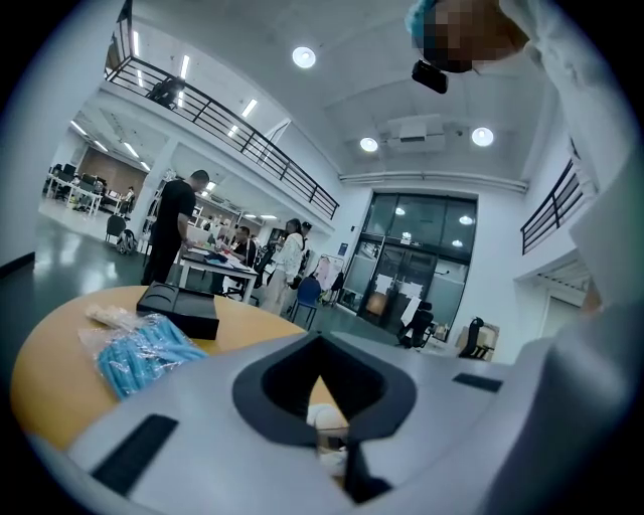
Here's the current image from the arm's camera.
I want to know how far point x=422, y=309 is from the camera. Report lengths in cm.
206.1 cm
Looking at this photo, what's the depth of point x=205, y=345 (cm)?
34.1 cm
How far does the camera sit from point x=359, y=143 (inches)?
151.9 in
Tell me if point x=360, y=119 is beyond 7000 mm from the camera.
no
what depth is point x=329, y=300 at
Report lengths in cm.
439.7 cm
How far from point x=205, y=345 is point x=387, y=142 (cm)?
486.4 cm
